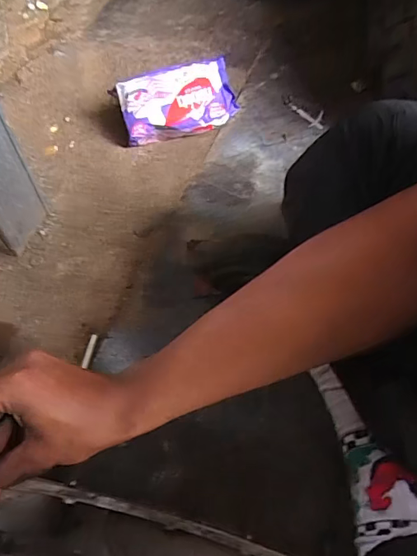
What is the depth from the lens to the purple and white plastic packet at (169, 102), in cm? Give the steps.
Edges: (121, 116), (231, 87)
Actual size parallel to the image plane ~ 16.2 cm
Size in pixels = sqrt((231 - 121)**2 + (116 - 87)**2) = 114 px
Focal length ~ 440 px
Depth = focal length * actual size / size in pixels = 440 * 16.2 / 114 = 62.5 cm
